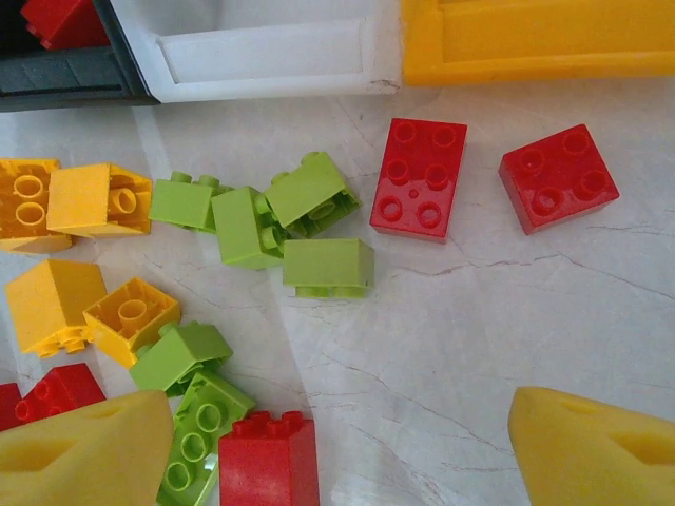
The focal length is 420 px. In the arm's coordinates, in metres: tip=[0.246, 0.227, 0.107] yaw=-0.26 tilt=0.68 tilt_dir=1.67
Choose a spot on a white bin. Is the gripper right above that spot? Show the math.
White bin: pixel (200, 50)
Spot straight below the gripper: (397, 368)
Gap right in the picture ≈ -0.075 m
Gap up in the picture ≈ 0.139 m
Picture right, in the arm's axes = (cos(yaw), sin(yaw)) = (cos(-0.26), sin(-0.26)) = (0.966, -0.257)
Picture up, in the arm's axes = (-sin(yaw), cos(yaw)) = (0.257, 0.966)
Move = gap right × picture right + gap up × picture up = -0.075 × (0.966, -0.257) + 0.139 × (0.257, 0.966) = (-0.037, 0.154) m
Goal = tip + move = (0.246, 0.227) + (-0.037, 0.154) = (0.209, 0.381) m
Distance to move = √((-0.037)² + 0.154²) = 0.158 m
Lined up (within 0.02 m)? 0.158 ≥ 0.02, so no
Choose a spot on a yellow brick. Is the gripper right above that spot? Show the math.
Yellow brick: pixel (99, 200)
Spot straight below the gripper: (397, 368)
Gap right in the picture ≈ -0.138 m
Gap up in the picture ≈ 0.080 m
Picture right, in the arm's axes = (cos(yaw), sin(yaw)) = (cos(-0.26), sin(-0.26)) = (0.966, -0.257)
Picture up, in the arm's axes = (-sin(yaw), cos(yaw)) = (0.257, 0.966)
Move = gap right × picture right + gap up × picture up = -0.138 × (0.966, -0.257) + 0.080 × (0.257, 0.966) = (-0.113, 0.113) m
Goal = tip + move = (0.246, 0.227) + (-0.113, 0.113) = (0.133, 0.340) m
Distance to move = √((-0.113)² + 0.113²) = 0.160 m
Lined up (within 0.02 m)? 0.160 ≥ 0.02, so no
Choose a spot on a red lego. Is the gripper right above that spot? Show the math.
Red lego: pixel (556, 178)
Spot straight below the gripper: (397, 368)
Gap right in the picture ≈ 0.065 m
Gap up in the picture ≈ 0.073 m
Picture right, in the arm's axes = (cos(yaw), sin(yaw)) = (cos(-0.26), sin(-0.26)) = (0.966, -0.257)
Picture up, in the arm's axes = (-sin(yaw), cos(yaw)) = (0.257, 0.966)
Move = gap right × picture right + gap up × picture up = 0.065 × (0.966, -0.257) + 0.073 × (0.257, 0.966) = (0.082, 0.054) m
Goal = tip + move = (0.246, 0.227) + (0.082, 0.054) = (0.328, 0.281) m
Distance to move = √(0.082² + 0.054²) = 0.098 m
Lined up (within 0.02 m)? 0.098 ≥ 0.02, so no
